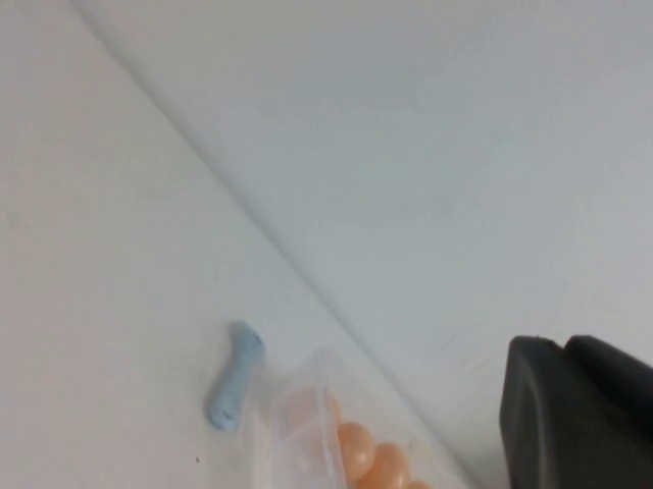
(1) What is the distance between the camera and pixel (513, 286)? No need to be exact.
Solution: 809 mm
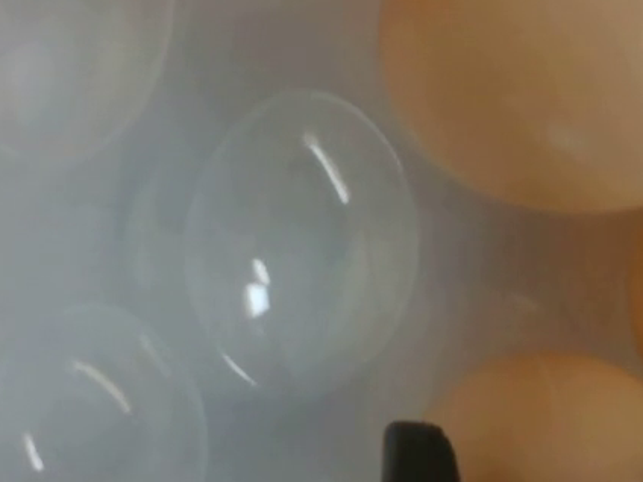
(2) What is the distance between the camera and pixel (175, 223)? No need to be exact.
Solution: 152 mm
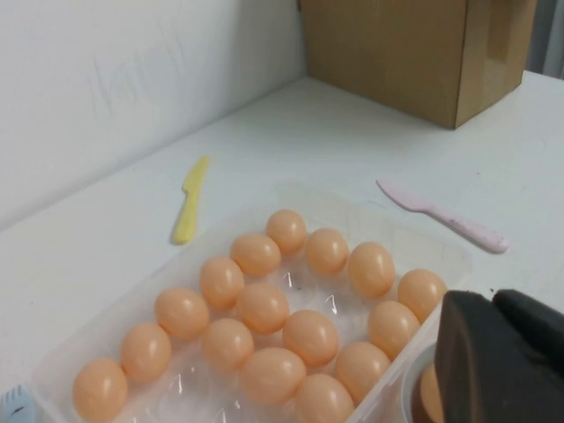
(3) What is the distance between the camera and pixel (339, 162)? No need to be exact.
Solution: 710 mm
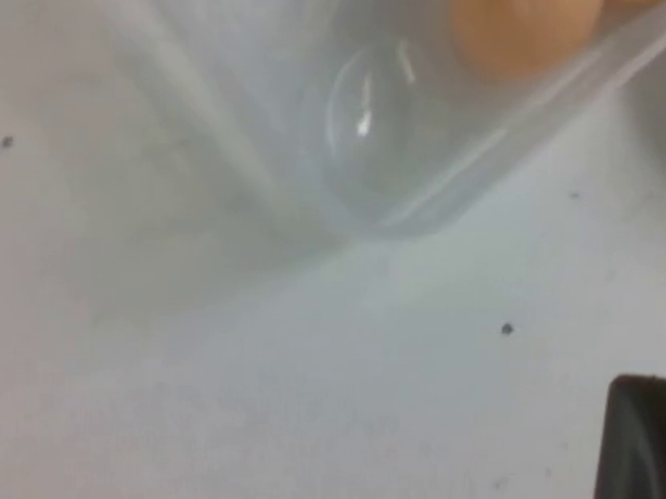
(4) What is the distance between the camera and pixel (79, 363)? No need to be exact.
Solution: 297 mm
